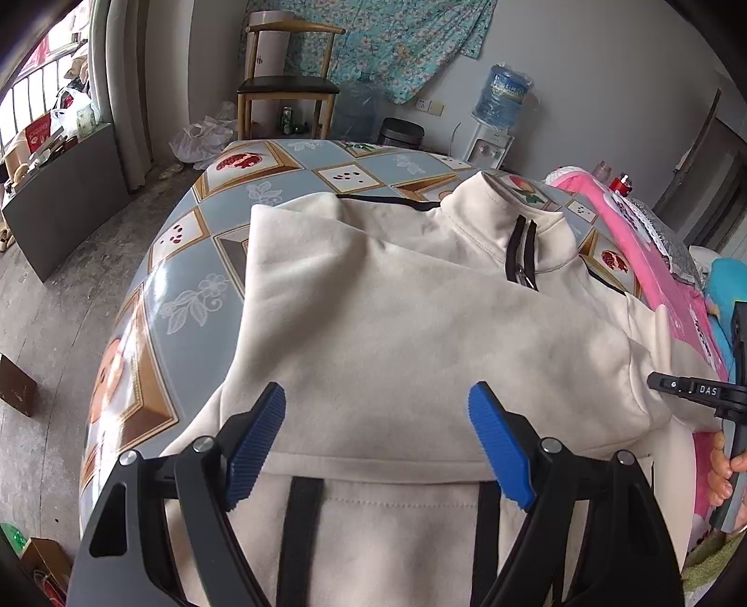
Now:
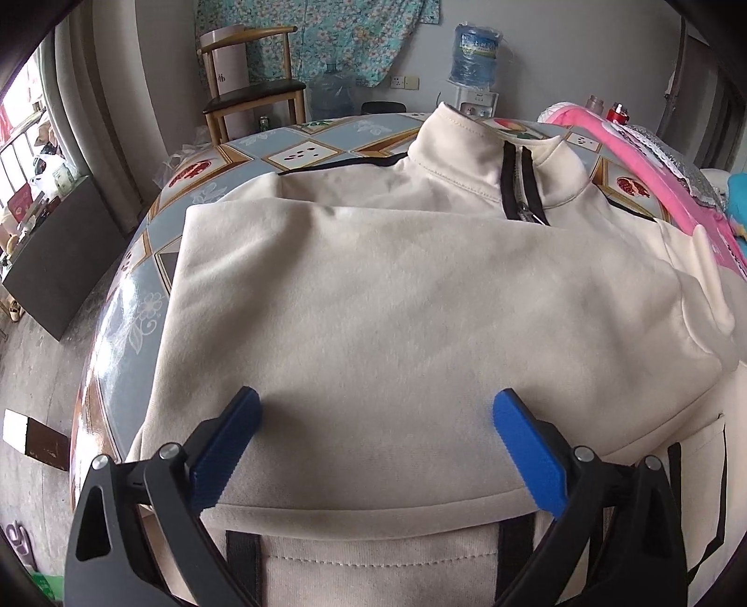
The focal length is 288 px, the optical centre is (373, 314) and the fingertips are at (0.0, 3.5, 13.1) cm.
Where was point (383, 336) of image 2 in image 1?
[416, 348]
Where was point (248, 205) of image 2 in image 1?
[317, 221]
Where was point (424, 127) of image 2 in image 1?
[459, 187]
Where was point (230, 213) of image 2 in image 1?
[303, 224]
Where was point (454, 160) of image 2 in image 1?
[477, 221]
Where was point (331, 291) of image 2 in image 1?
[381, 307]
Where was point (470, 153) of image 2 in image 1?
[491, 219]
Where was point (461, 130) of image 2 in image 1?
[488, 199]
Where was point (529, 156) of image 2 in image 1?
[534, 229]
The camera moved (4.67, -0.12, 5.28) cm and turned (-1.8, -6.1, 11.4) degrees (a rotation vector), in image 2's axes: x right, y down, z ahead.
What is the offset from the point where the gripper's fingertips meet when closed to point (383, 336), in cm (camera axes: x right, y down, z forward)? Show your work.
Match in image 1: (416, 348)
Lens distortion: small
Corrected for the turn = (416, 348) rotated by (1.8, 6.1, -11.4) degrees = (453, 327)
Parallax in x = 453 - 383 = 70 px
Pixels from centre = 453 - 373 = 80 px
Depth = (focal length * move right - pixels from centre * move ahead) / parallax = (288 * 4.67 - 80 * 5.28) / 70 = (1344.96 - 422.4) / 70 = 922.56 / 70 = 13.2 cm
Right of the camera = (x - centre x) * depth / focal length = (383 - 373) * 13.2 / 288 = 0.5 cm
Down from the camera = (y - centre y) * depth / focal length = (336 - 314) * 13.2 / 288 = 1.0 cm
Offset = (right, down, depth) - fingertips = (0.5, 1.0, 13.2) - (0.0, 3.5, 13.1) = (0.5, -2.5, 0.1) cm
Is that point where the fingertips would close? no
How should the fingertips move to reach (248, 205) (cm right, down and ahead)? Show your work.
Match in image 1: (317, 221)
Lens distortion: too large to triangulate
Depth ≈ 16.7 cm
Right of the camera ≈ -8.3 cm
Down from the camera ≈ -7.2 cm
Offset = (right, down, depth) - fingertips = (-8.3, -7.2, 16.7) - (0.0, 3.5, 13.1) = (-8.3, -10.7, 3.6) cm
Is that point where the fingertips would close? no
